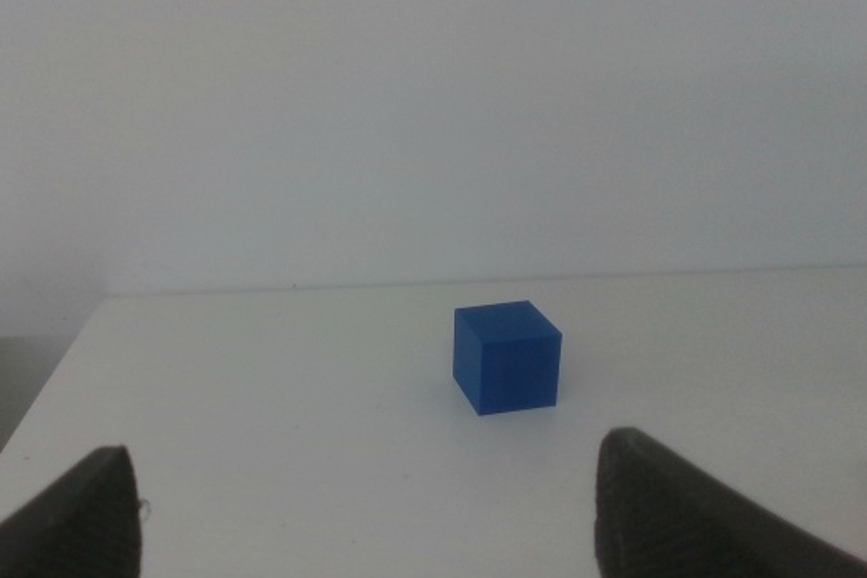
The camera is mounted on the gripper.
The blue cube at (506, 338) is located 0.338m from the end effector's fingertips.
